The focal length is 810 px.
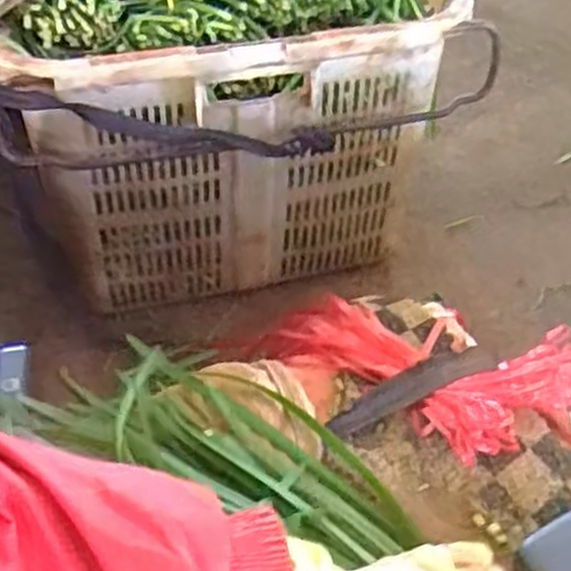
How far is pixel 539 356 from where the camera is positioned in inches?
20.66

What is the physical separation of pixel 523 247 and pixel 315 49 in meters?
0.463

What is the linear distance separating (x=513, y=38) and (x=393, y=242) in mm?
629

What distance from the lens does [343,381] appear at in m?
0.558

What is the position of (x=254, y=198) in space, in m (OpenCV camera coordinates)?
(-0.033, -0.093, 0.863)

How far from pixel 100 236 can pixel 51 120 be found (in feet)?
0.582

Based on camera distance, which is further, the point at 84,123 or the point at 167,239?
the point at 167,239

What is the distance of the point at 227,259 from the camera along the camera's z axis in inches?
36.36

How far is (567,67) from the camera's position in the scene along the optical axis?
1.364m

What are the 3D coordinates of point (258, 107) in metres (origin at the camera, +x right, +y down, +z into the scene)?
(-0.027, -0.172, 0.772)

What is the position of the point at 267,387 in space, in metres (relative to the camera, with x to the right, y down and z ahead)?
(-0.012, 0.064, 0.529)

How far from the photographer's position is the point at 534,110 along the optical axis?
1.281 metres

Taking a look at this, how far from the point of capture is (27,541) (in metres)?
0.278

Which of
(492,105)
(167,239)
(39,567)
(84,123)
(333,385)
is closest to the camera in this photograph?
(39,567)

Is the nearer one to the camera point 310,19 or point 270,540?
point 270,540

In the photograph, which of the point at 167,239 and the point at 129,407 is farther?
the point at 167,239

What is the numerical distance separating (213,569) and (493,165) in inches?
38.69

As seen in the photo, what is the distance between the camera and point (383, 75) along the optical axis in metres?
0.789

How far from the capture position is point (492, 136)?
4.034ft

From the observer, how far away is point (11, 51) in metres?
0.696

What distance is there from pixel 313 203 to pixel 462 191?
317 millimetres

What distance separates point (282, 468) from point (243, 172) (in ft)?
1.368

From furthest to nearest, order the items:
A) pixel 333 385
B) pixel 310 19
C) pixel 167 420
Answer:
pixel 310 19 > pixel 333 385 > pixel 167 420
